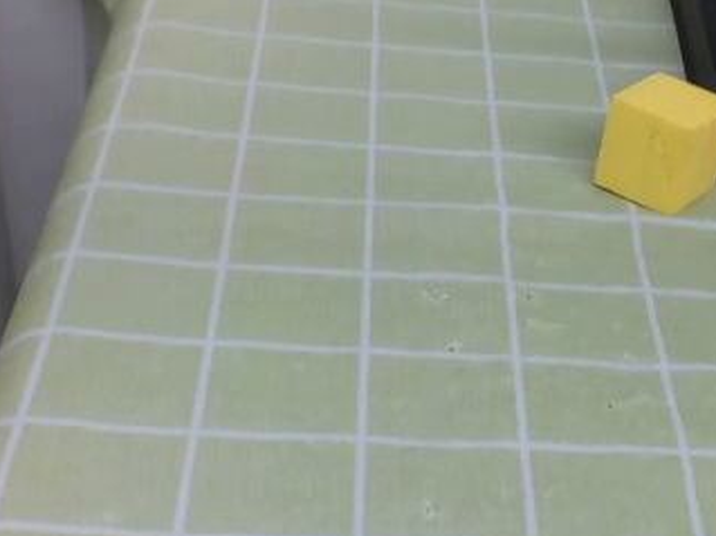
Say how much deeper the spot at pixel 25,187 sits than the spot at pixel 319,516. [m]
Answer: 0.527 m
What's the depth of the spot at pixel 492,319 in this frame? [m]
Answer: 0.460 m
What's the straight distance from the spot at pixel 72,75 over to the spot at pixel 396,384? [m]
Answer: 0.490 m
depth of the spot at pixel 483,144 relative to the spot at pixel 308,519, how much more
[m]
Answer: 0.171 m
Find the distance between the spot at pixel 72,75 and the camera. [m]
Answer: 0.857 m
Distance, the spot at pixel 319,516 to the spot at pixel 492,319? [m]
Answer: 0.110 m
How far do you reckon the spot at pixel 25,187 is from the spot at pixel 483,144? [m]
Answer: 0.444 m
